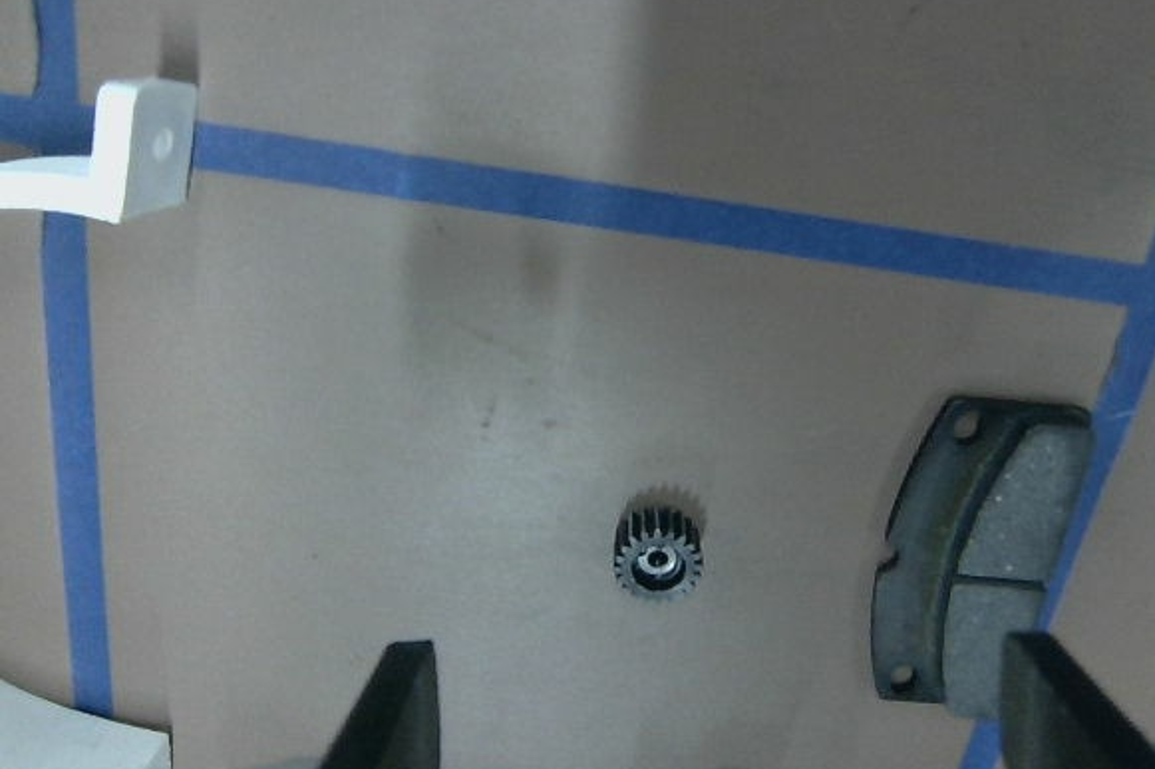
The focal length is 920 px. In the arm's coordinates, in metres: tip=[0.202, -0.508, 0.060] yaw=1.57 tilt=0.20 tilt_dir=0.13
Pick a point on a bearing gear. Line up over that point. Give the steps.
Bearing gear: at (657, 539)
Going straight down, the gripper lands at: (686, 474)
Offset right in the image ≈ -0.007 m
Offset up in the image ≈ -0.012 m
Image right, in the arm's axes = (cos(yaw), sin(yaw)) = (cos(1.57), sin(1.57)) = (0.001, 1.000)
Image up, in the arm's axes = (-sin(yaw), cos(yaw)) = (-1.000, 0.001)
Move = offset right * image right + offset up * image up = -0.007 * (0.001, 1.000) + (-0.012) * (-1.000, 0.001) = (0.012, -0.007) m
Goal = tip + move = (0.202, -0.508) + (0.012, -0.007) = (0.214, -0.515) m
Distance to move = sqrt(0.012^2 + (-0.007)^2) = 0.014 m
Lined up before the move (within 0.02 m)? 0.014 < 0.02, so yes
